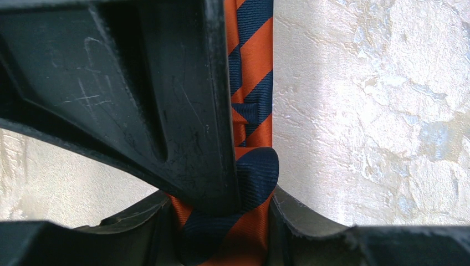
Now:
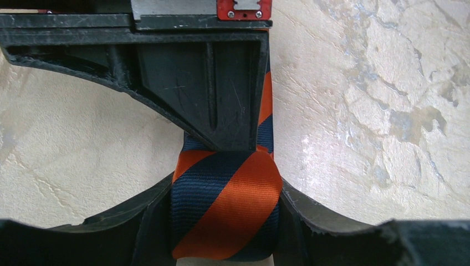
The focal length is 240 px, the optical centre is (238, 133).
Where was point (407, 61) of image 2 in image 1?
[449, 46]
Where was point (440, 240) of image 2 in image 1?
on the gripper
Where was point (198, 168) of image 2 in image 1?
moved
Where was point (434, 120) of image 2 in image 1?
out of view
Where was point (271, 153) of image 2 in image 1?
hidden
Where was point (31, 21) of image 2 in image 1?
moved
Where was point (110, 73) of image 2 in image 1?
moved
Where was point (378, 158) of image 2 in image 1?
[403, 186]
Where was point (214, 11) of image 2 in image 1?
moved
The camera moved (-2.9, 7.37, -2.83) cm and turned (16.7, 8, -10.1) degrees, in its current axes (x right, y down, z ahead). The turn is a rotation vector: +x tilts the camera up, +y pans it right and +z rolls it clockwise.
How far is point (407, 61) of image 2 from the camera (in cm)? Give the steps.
In image 1: (449, 46)
Lens distortion: small
Corrected for the turn = (449, 46) rotated by (-16.7, -8, 10.1) degrees = (394, 154)
Shift in y = 154 - 61 = 93 px
Pixels from centre = 154 - 133 = 21 px
Depth = (focal length · move down - pixels from centre · move ahead) / shift = (240 · 7.37 - 21 · (-2.83)) / 93 = (1768.8 - (-59.43)) / 93 = 1828.23 / 93 = 19.7 cm
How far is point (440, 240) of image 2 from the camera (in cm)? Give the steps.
In image 1: it moves with the camera, so can't triangulate
Depth ≈ 3.2 cm
